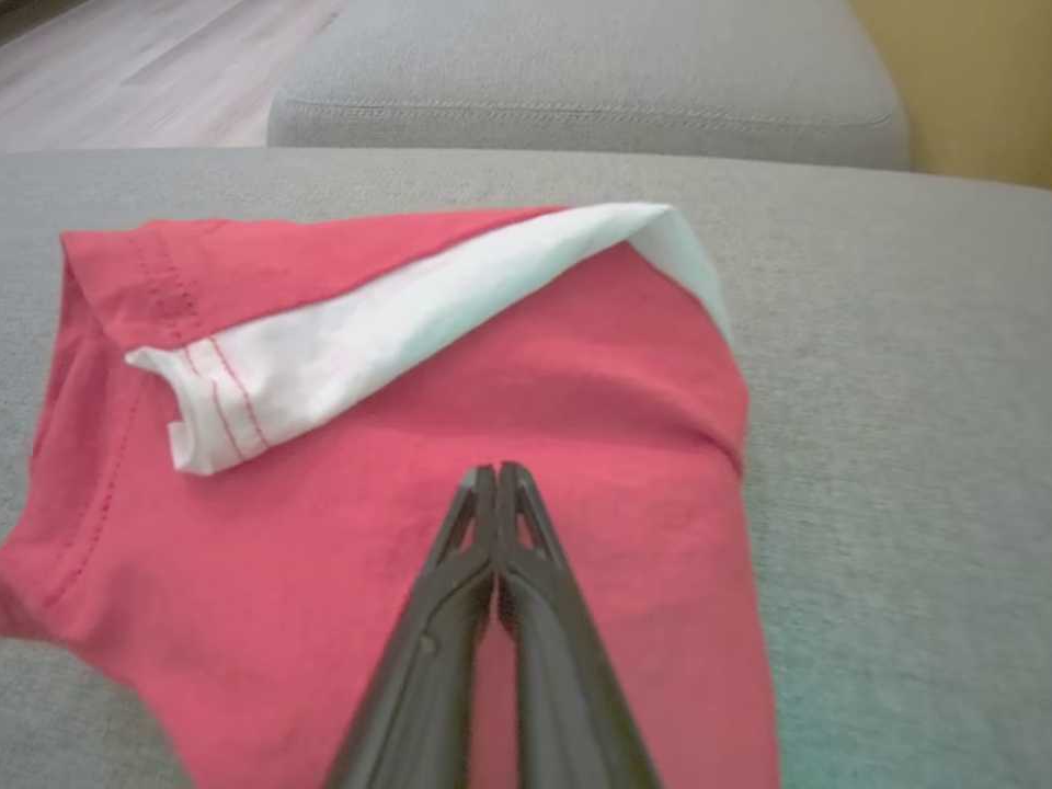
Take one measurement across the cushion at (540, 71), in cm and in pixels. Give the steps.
True size ~ 49.9 cm
Endpoints: (298, 63), (892, 85)
Size in pixels = sqrt((892 - 298)**2 + (85 - 63)**2) = 594 px
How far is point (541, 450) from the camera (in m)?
0.125
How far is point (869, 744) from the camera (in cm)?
11.5
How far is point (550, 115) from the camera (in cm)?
41.7
